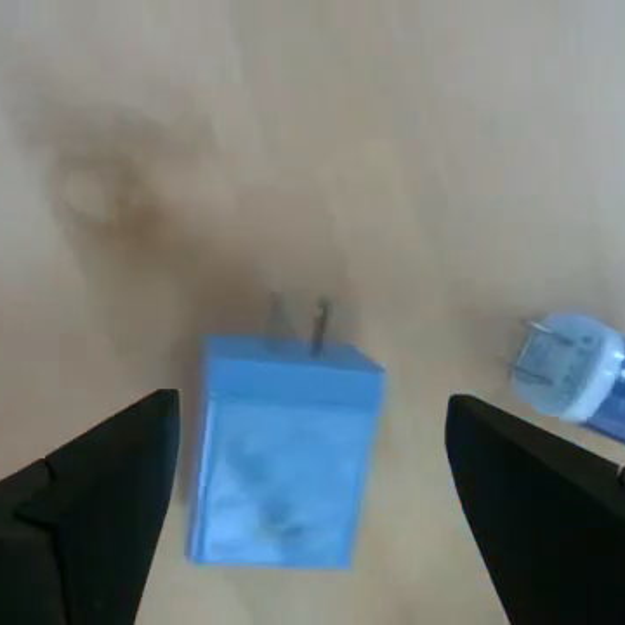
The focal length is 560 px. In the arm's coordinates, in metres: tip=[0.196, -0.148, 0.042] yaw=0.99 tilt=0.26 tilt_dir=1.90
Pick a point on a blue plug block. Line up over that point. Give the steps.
Blue plug block: pixel (282, 453)
Spot straight below the gripper: (285, 385)
Gap right in the image ~ -0.001 m
Gap up in the image ~ -0.017 m
Image right, in the arm's axes = (cos(yaw), sin(yaw)) = (cos(0.99), sin(0.99)) = (0.549, 0.836)
Image up, in the arm's axes = (-sin(yaw), cos(yaw)) = (-0.836, 0.549)
Move = gap right * image right + gap up * image up = -0.001 * (0.549, 0.836) + (-0.017) * (-0.836, 0.549) = (0.014, -0.010) m
Goal = tip + move = (0.196, -0.148) + (0.014, -0.010) = (0.210, -0.158) m
Length of the move = sqrt(0.014**2 + (-0.010)**2) = 0.017 m
Lined up already (within 0.02 m)? 0.017 < 0.02, so yes
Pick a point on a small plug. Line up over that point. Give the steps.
Small plug: pixel (601, 375)
Spot straight below the gripper: (285, 385)
Gap right in the image ~ 0.088 m
Gap up in the image ~ -0.002 m
Image right, in the arm's axes = (cos(yaw), sin(yaw)) = (cos(0.99), sin(0.99)) = (0.549, 0.836)
Image up, in the arm's axes = (-sin(yaw), cos(yaw)) = (-0.836, 0.549)
Move = gap right * image right + gap up * image up = 0.088 * (0.549, 0.836) + (-0.002) * (-0.836, 0.549) = (0.050, 0.072) m
Goal = tip + move = (0.196, -0.148) + (0.050, 0.072) = (0.246, -0.076) m
Length of the move = sqrt(0.050**2 + 0.072**2) = 0.088 m
Lined up already (within 0.02 m)? 0.088 >= 0.02, so no
